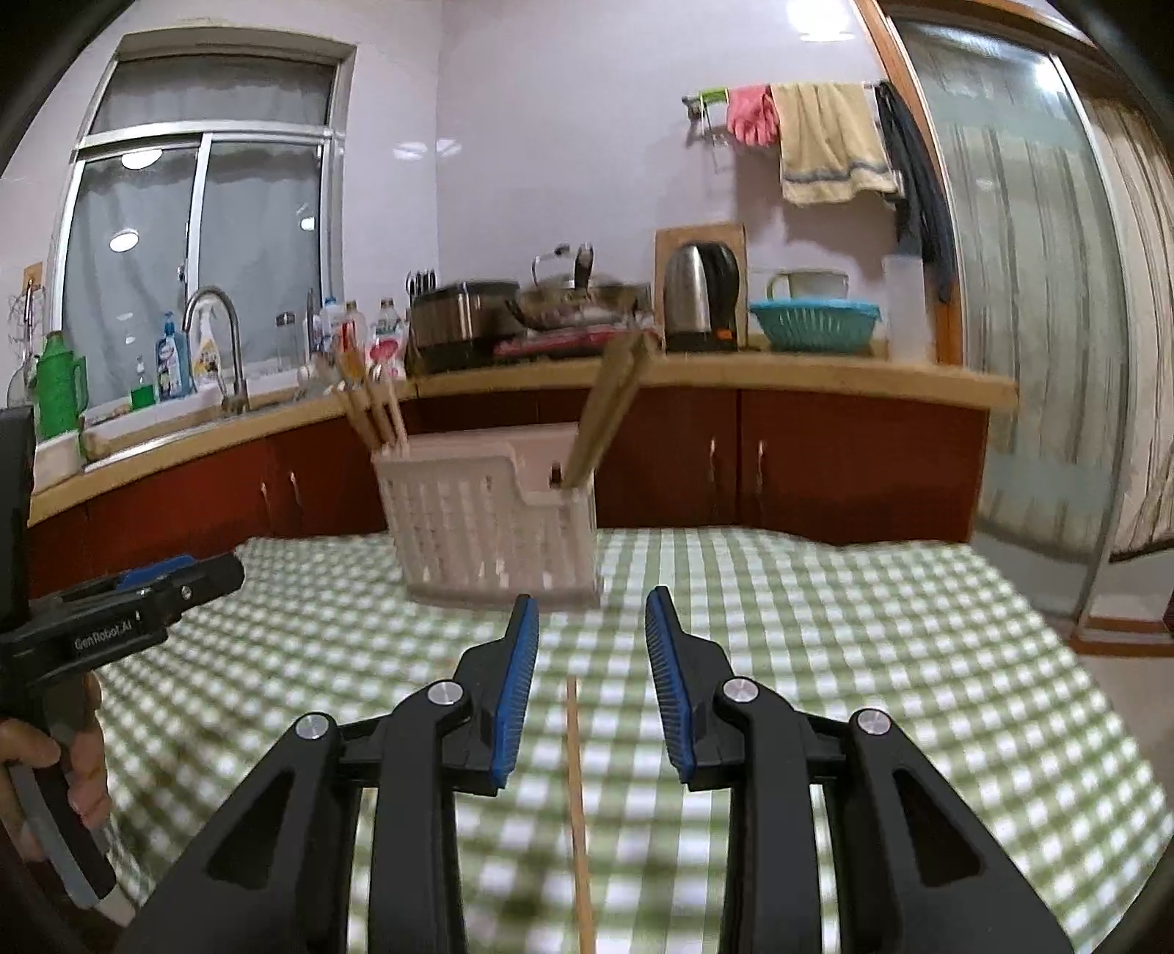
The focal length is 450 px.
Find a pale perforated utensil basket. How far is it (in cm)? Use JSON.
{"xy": [478, 525], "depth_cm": 34.6}
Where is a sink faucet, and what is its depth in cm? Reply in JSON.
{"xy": [238, 402], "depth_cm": 92.0}
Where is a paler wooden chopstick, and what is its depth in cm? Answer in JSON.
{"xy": [572, 720], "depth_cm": 24.7}
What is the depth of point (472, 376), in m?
0.854
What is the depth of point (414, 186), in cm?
138.0
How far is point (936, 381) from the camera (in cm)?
42.4
